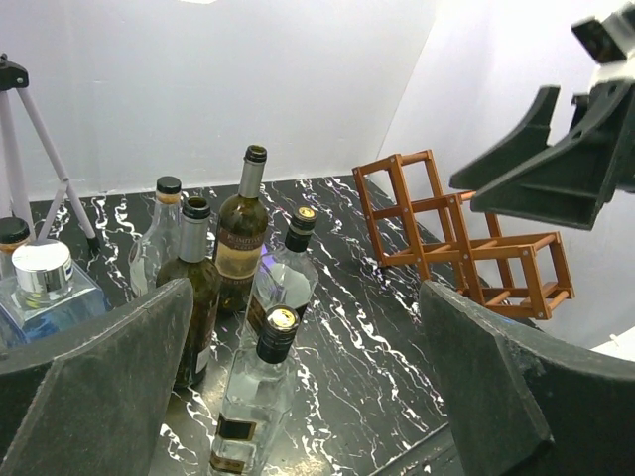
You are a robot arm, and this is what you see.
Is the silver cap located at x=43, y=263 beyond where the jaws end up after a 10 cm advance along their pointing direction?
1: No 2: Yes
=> 1
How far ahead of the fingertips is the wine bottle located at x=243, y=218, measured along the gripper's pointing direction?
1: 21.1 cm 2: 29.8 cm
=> 2
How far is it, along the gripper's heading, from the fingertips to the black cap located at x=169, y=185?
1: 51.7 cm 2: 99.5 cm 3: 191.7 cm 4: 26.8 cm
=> 4
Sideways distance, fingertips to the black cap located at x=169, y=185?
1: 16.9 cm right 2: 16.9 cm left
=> 2
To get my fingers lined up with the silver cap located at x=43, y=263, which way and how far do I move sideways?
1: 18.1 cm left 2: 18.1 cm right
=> 1
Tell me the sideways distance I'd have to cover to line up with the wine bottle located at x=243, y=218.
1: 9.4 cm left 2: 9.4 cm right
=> 1
